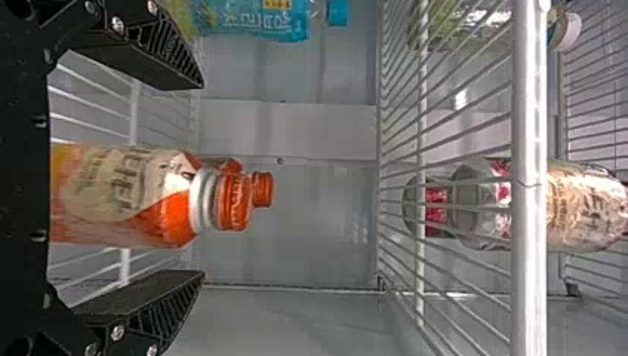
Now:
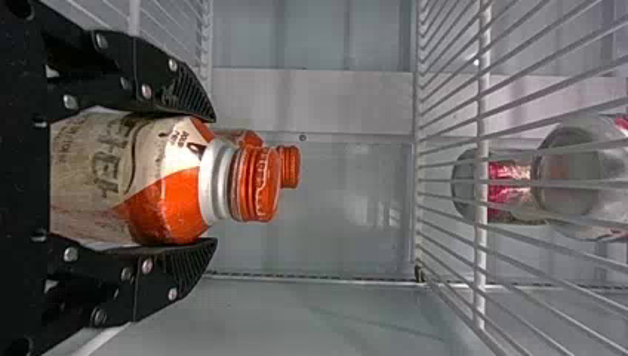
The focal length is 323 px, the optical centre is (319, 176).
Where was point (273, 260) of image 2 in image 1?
[252, 271]
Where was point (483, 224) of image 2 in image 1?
[421, 239]
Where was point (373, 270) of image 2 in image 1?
[343, 281]
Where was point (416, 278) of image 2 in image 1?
[378, 287]
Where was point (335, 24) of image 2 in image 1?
[311, 62]
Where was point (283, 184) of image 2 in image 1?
[259, 203]
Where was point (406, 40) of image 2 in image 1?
[372, 76]
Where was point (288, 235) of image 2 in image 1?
[266, 248]
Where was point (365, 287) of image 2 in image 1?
[333, 295]
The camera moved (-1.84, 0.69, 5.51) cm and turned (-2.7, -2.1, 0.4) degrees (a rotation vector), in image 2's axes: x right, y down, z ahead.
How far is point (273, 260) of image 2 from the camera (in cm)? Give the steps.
Same point in image 1: (252, 271)
Lens distortion: small
With the camera's turn undone = (252, 271) rotated by (2.7, 2.1, -0.4) degrees = (266, 255)
Shift in x = 266 - 273 = -7 px, too small to triangulate
Depth by eye ~ 43.5 cm
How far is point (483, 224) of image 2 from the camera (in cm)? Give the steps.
Same point in image 1: (421, 239)
Lens distortion: small
With the camera's turn undone = (421, 239) rotated by (2.7, 2.1, -0.4) degrees = (434, 223)
Shift in x = 434 - 483 = -49 px
Pixels from centre = 434 - 319 = 115 px
Depth = (focal length * move right - pixels from centre * move ahead) / shift = (323 * (-1.84) - 115 * 5.51) / (-49) = (-594.32 - 633.65) / (-49) = -1227.97 / (-49) = 25.1 cm
